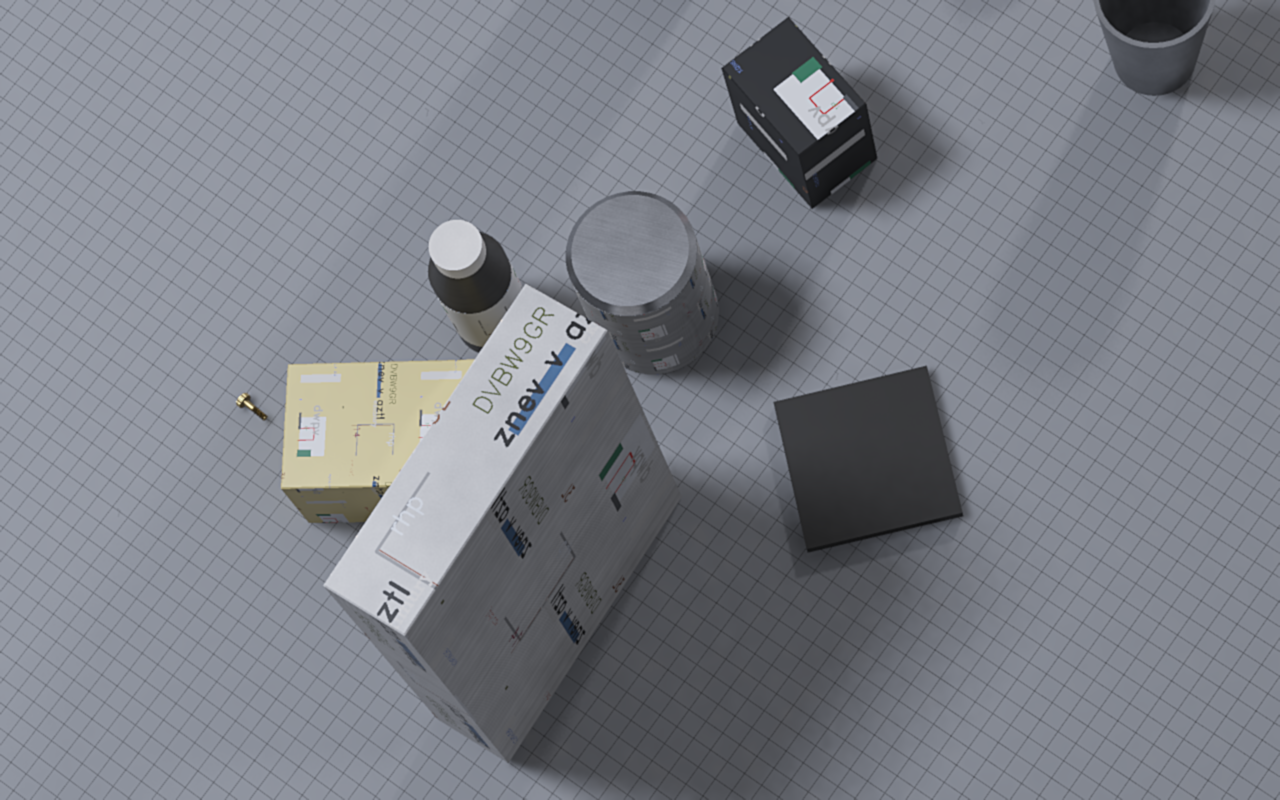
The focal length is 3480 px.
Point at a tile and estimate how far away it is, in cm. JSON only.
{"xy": [867, 459], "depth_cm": 197.9}
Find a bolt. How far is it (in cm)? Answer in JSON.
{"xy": [250, 406], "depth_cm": 204.4}
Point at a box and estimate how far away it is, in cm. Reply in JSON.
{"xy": [510, 525], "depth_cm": 174.8}
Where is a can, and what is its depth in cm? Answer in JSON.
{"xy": [643, 280], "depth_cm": 192.2}
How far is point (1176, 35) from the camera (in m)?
2.04
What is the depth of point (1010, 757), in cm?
192.1
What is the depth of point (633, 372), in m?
2.02
